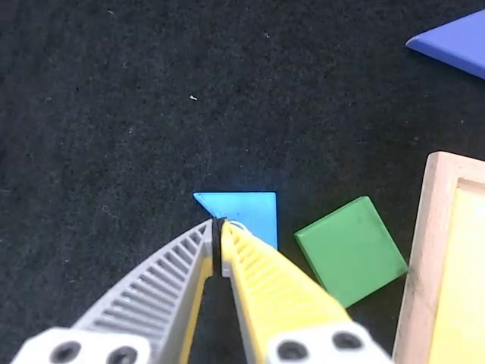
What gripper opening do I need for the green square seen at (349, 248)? 35 mm
